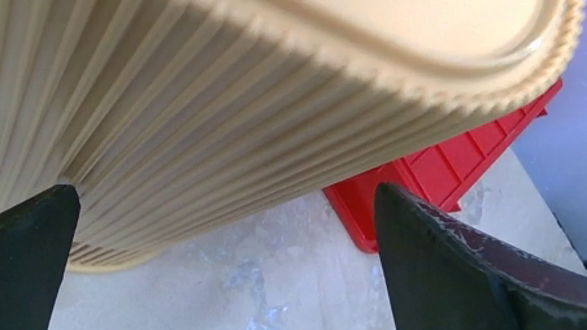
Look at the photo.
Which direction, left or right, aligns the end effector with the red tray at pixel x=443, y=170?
I'd say right.

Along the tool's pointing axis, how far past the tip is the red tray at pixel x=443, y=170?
15.0 centimeters.

